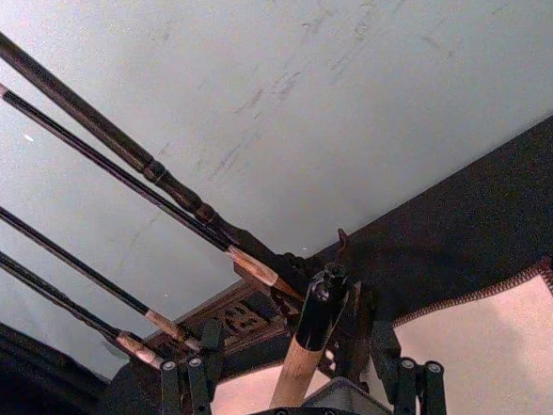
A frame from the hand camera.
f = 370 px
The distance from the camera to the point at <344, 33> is 0.300 meters.
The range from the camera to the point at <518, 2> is 0.258 meters.
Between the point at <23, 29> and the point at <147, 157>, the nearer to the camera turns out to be the point at <147, 157>.
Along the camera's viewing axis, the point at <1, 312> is 0.861 meters out.
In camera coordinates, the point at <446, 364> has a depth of 0.218 meters.
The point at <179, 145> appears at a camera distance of 0.417 meters.
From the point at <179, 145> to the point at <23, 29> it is 0.184 meters.
